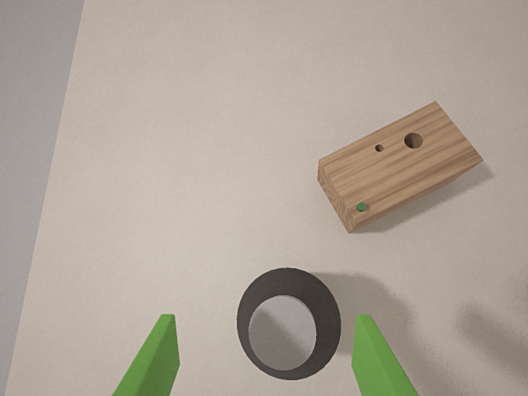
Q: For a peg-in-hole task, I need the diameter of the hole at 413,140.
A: ~0.013 meters.
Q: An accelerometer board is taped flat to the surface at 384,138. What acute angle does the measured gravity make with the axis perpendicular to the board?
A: ~0°.
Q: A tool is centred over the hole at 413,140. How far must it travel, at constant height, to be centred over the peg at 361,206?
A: ~0.067 meters.
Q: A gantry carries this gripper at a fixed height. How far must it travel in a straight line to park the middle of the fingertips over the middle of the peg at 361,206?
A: ~0.090 meters.
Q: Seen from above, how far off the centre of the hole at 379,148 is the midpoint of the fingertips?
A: ~0.139 meters.
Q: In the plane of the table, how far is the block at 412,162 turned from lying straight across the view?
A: ~26°.
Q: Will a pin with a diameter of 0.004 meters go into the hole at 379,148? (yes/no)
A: Yes.
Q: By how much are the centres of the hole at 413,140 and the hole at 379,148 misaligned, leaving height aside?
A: ~0.026 meters.
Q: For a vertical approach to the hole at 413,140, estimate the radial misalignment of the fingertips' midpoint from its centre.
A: ~0.157 meters.
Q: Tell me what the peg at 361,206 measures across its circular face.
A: ~0.006 meters.
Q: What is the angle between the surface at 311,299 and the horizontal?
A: ~56°.
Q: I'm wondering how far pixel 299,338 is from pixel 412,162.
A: ~0.158 meters.
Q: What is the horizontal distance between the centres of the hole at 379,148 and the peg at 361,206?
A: ~0.050 meters.
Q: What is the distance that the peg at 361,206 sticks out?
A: ~0.006 meters.
